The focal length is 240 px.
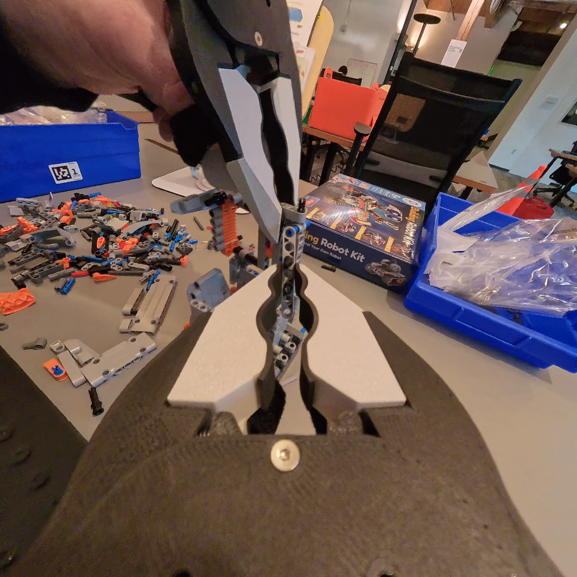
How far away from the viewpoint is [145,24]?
4.93 inches

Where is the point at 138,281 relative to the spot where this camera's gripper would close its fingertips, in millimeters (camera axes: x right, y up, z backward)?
(-190, -6, -153)

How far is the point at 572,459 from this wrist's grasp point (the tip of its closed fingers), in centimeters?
34.1

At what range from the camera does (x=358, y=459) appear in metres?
0.05

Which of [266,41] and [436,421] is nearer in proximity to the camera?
[436,421]

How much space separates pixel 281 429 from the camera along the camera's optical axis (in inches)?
8.33

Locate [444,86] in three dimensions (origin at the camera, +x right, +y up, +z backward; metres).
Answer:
(0.607, 0.784, -0.939)

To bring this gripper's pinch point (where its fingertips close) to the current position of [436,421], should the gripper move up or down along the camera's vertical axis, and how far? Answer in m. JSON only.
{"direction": "down", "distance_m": 0.048}

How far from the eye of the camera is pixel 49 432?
0.549ft

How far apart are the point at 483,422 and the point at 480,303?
0.567 ft

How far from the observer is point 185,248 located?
0.36 m

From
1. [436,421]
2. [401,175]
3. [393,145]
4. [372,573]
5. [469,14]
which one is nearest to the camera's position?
[372,573]

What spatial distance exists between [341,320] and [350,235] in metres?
0.31

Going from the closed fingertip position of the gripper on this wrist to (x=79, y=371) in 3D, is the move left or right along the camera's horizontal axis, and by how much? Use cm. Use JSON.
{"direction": "left", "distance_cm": 18.0}

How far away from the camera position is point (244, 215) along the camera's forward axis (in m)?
0.49

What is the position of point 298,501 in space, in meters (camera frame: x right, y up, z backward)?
(0.002, -0.038, -0.043)

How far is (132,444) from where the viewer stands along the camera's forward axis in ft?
0.18

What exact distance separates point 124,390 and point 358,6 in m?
7.65

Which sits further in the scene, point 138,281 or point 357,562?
point 138,281

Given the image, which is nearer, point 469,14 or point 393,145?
point 393,145

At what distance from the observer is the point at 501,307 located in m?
0.32

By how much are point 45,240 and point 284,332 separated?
0.36 m

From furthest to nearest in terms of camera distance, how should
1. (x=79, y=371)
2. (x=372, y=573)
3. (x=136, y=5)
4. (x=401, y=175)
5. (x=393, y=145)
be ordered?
(x=401, y=175)
(x=393, y=145)
(x=79, y=371)
(x=136, y=5)
(x=372, y=573)

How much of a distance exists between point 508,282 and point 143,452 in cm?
44.0

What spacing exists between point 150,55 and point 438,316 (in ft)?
1.28

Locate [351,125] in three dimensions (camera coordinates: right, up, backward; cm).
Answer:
(40.3, 104.4, -154.9)

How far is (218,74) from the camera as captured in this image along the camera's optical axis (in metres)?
0.12
